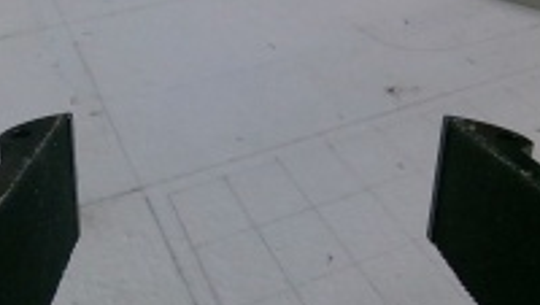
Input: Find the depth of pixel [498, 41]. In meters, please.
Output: Looks like 0.263 meters.
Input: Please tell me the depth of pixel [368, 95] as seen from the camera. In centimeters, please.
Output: Looks like 23.2 centimeters.
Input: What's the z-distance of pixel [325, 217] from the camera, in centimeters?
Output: About 18.2 centimeters from the camera.
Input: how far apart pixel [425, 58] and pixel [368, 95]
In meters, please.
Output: Approximately 0.038 meters.
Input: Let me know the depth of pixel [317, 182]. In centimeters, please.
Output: Close to 19.4 centimeters.
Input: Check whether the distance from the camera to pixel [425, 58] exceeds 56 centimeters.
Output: No.
